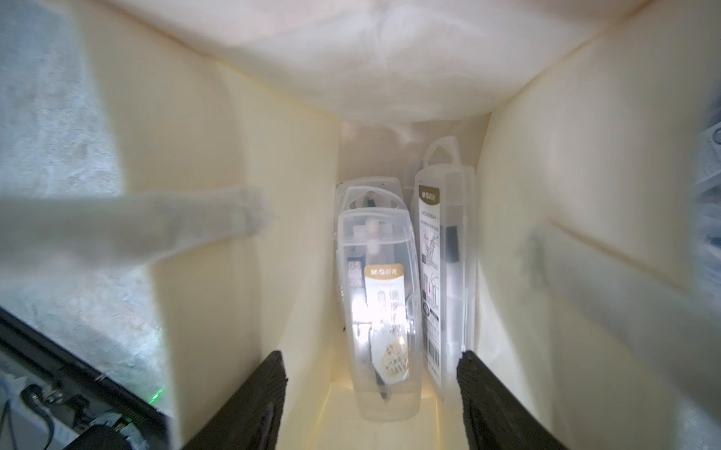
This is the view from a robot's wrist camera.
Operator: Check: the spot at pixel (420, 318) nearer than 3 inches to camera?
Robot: No
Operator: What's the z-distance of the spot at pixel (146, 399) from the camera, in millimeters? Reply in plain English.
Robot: The estimated depth of the spot at pixel (146, 399) from the camera is 272 millimeters.
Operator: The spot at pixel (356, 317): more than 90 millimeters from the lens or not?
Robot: Yes
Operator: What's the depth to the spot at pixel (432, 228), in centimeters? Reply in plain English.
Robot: The camera is separated from the spot at pixel (432, 228) by 14.4 centimeters.
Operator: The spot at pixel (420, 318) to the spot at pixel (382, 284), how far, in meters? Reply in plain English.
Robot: Measured in 3D, the distance from the spot at pixel (420, 318) to the spot at pixel (382, 284) is 0.032 meters.
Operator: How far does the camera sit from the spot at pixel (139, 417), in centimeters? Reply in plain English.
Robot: From the viewpoint of this photo, the spot at pixel (139, 417) is 27.0 centimeters away.
